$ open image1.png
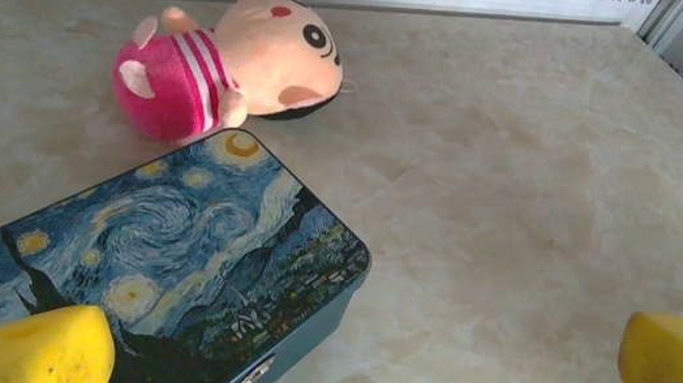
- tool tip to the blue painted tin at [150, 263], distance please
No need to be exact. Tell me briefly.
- My estimate: 0.19 m.
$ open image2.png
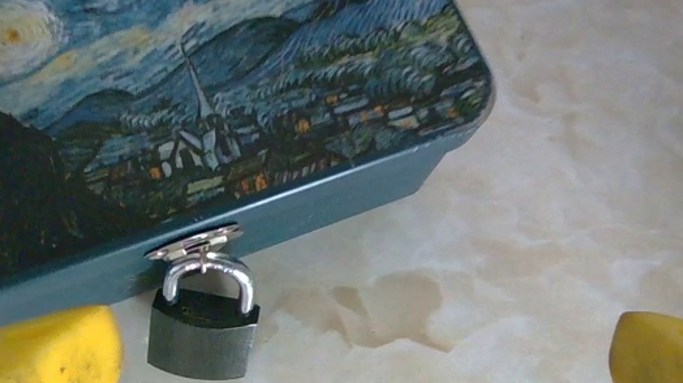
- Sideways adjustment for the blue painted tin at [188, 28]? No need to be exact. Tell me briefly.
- 0.05 m to the left.
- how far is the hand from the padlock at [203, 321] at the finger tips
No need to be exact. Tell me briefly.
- It's 0.08 m.
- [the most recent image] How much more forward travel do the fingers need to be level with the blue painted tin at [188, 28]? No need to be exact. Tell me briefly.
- 0.06 m forward.
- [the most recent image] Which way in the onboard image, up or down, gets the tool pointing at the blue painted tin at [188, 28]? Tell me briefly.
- Direction: up.
